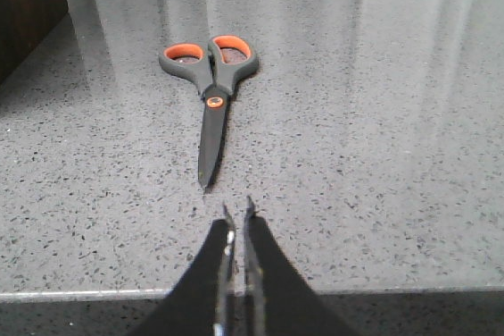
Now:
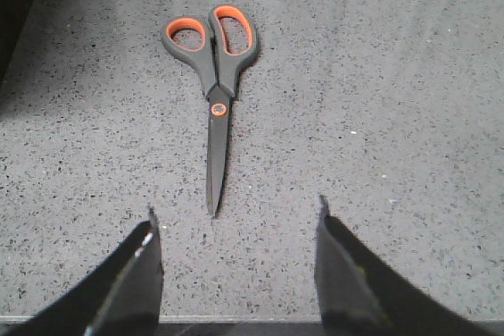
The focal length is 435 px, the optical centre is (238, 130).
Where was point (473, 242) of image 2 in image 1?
out of view
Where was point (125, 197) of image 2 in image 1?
[103, 178]
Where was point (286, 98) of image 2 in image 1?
[289, 98]
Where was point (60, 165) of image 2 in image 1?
[34, 155]
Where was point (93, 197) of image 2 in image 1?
[66, 179]
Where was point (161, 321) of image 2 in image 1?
[131, 295]
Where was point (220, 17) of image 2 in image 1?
[220, 47]
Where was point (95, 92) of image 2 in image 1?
[84, 101]
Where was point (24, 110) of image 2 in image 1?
[7, 116]
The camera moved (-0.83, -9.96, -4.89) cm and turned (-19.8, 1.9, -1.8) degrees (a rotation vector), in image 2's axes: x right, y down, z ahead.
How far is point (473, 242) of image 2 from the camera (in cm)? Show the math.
Same point in image 1: out of view, so can't triangulate
Depth ≈ 25.9 cm
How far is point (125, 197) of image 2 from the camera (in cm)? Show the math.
Same point in image 1: (103, 178)
Lens distortion: small
Corrected for the turn = (103, 178) rotated by (19.8, -1.9, 1.8) degrees = (84, 20)
Disparity in y = 20 - 197 = -177 px
Pixels from centre = 20 - 130 = -110 px
Depth = (focal length * move down - pixels from centre * move ahead) / disparity = (435 * (-9.96) - (-110) * (-4.89)) / (-177) = (-4332.6 - 537.9) / (-177) = -4870.5 / (-177) = 27.5 cm
